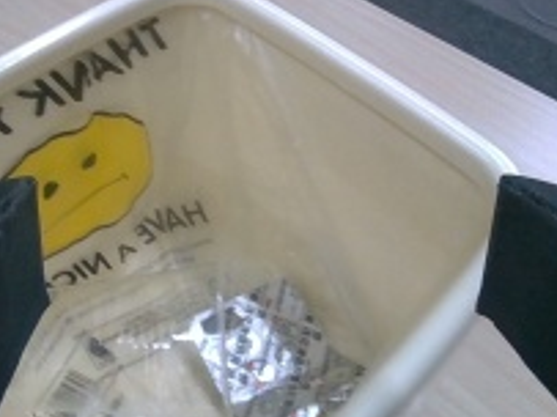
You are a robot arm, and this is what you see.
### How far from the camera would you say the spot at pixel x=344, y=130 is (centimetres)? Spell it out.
Twenty-one centimetres.

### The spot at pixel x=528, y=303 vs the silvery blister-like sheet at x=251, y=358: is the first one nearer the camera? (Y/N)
Y.

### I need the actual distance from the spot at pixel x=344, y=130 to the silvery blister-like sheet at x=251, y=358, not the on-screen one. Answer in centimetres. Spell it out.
Thirteen centimetres.

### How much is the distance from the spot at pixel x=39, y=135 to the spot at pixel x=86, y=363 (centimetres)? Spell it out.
Twelve centimetres.

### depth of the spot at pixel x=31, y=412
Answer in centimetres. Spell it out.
Twenty-six centimetres.

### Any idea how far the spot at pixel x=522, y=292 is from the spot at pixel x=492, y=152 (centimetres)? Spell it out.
Nine centimetres.

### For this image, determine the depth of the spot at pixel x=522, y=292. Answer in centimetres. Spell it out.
Nine centimetres.

